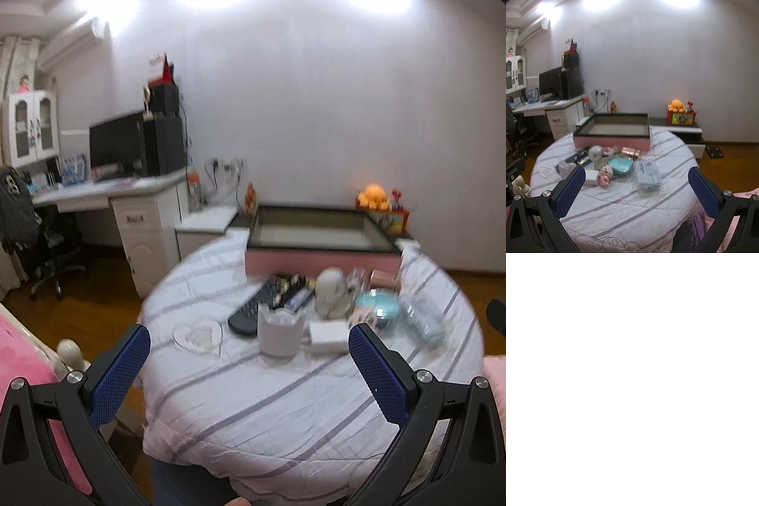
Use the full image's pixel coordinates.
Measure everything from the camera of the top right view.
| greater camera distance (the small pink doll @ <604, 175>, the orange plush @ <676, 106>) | The orange plush |
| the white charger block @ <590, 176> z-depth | 0.3m |
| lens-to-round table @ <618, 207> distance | 0.2m |
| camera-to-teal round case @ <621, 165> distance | 0.3m |
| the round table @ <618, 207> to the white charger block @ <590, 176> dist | 0.1m |
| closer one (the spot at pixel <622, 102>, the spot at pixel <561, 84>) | The spot at pixel <561, 84> |
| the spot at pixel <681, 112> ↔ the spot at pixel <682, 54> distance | 0.7m |
